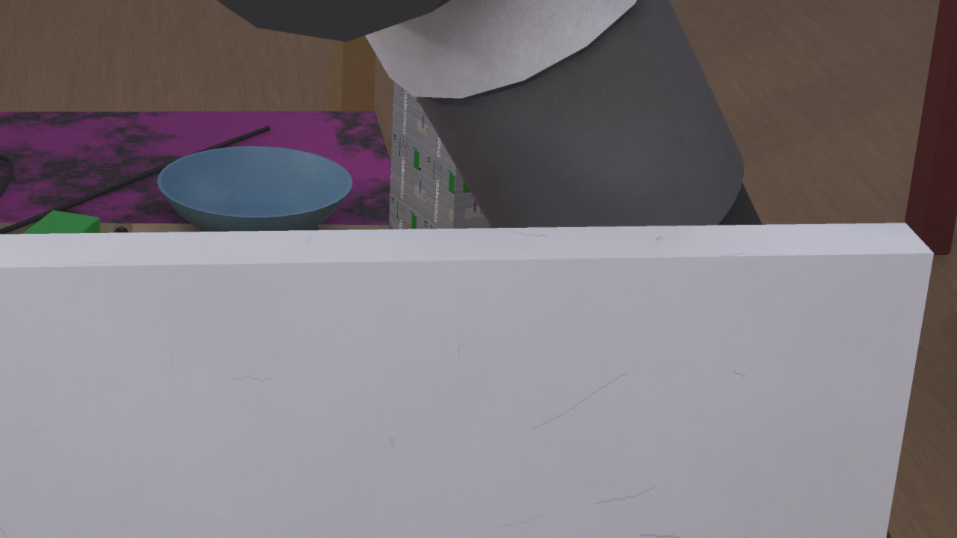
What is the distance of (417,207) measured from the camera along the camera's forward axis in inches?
53.68

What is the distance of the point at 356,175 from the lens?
154.1 centimetres

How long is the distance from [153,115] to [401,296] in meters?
1.236

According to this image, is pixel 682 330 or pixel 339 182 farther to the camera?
pixel 339 182

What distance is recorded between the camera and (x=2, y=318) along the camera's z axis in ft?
1.441

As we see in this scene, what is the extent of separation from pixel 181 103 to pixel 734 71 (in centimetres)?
118.9

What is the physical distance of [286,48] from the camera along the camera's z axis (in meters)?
3.915

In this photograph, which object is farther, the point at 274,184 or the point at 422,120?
the point at 274,184

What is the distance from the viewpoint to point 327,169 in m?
1.458

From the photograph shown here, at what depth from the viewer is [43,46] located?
3837mm

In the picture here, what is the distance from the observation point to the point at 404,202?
1.380 m

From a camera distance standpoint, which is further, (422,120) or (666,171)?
(422,120)

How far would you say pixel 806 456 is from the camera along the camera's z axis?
49.1 centimetres

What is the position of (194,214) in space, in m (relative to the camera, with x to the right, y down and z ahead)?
(-0.210, -0.041, 1.360)

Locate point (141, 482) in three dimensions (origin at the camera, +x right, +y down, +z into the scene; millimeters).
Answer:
(-85, 54, 463)

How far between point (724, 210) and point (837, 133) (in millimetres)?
3164

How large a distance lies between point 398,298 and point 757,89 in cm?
344.6
